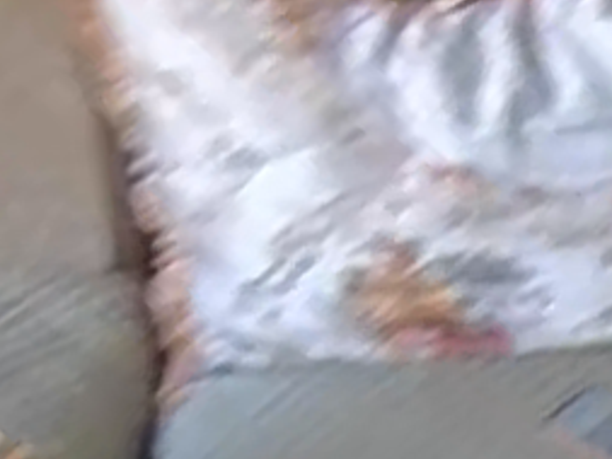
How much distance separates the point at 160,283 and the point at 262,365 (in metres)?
0.172

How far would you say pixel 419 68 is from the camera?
152.7 cm

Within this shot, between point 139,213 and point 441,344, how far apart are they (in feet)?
1.173

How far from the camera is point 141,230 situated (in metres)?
1.727

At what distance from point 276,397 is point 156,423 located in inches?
5.31

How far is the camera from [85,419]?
1692 mm

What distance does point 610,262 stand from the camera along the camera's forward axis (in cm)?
148.1

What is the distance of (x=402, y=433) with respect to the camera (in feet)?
4.848

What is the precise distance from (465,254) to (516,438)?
178mm

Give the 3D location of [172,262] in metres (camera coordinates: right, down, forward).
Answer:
(-0.132, 0.033, 1.698)

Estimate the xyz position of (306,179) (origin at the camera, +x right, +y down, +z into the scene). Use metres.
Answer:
(0.000, -0.046, 1.560)

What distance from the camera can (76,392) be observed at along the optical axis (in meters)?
1.704

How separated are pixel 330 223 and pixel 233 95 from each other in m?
0.150

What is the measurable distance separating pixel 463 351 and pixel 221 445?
0.238 m

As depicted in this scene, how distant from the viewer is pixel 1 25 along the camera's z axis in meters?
1.712

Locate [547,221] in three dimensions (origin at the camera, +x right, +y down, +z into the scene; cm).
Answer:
(21.3, -0.7, 147.7)

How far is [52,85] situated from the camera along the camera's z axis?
174.1 centimetres

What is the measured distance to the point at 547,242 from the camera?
1486mm
